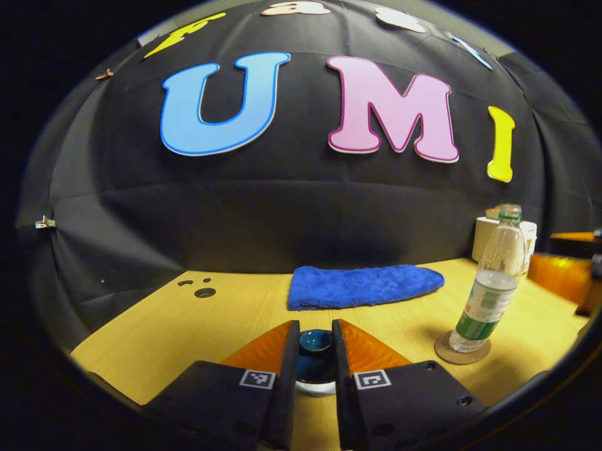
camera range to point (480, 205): 41.6 centimetres
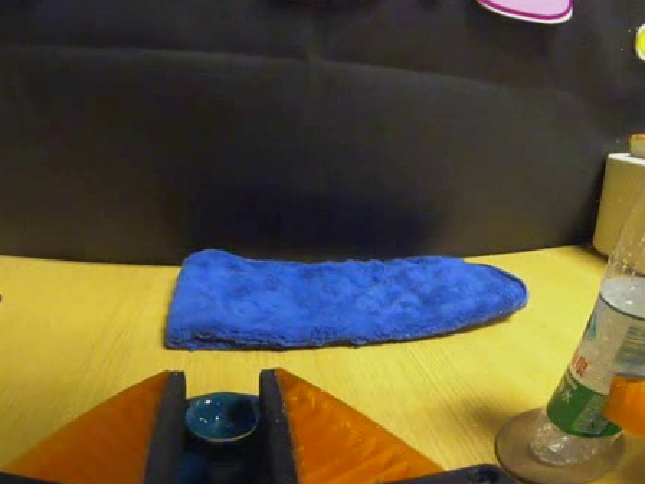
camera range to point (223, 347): 36.4 centimetres
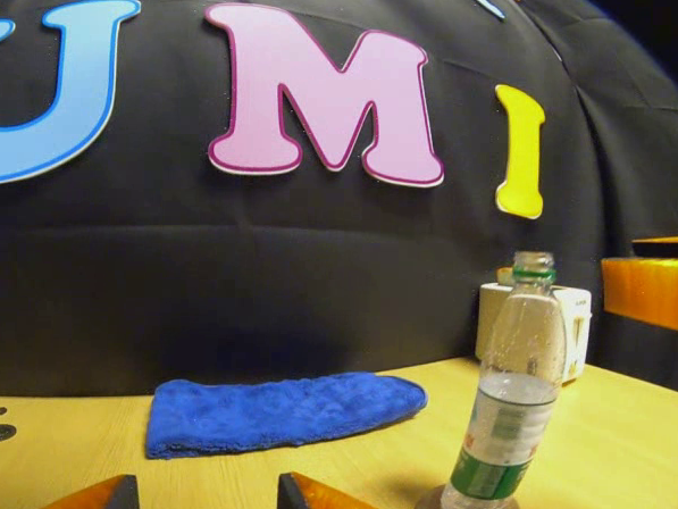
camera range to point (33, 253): 31.0 centimetres
